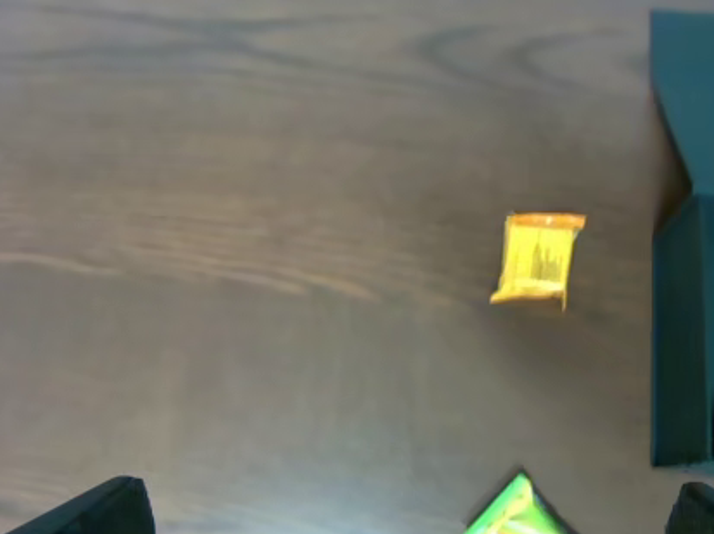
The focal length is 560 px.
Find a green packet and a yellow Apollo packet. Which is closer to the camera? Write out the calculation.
Green packet: pixel (517, 533), depth ≈ 37.4 cm
Yellow Apollo packet: pixel (541, 234), depth ≈ 43.5 cm
Depths: 37.4 < 43.5
Closer: green packet
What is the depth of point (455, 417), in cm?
41.9
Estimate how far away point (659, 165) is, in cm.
47.6
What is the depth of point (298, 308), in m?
0.45
